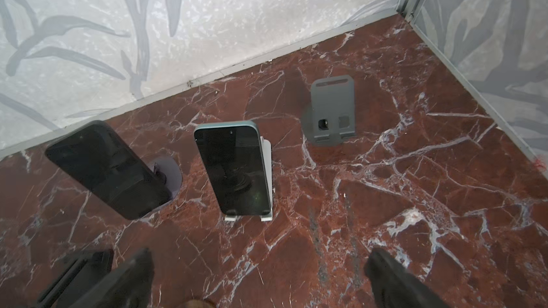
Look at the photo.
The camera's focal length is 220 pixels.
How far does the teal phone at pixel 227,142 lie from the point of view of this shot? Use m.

Roughly 0.237 m.

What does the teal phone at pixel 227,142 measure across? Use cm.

Something like 7.0 cm.

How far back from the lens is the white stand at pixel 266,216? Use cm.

Somewhere near 30.6 cm.

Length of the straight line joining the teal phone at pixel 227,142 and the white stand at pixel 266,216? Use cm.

Close to 13.0 cm.

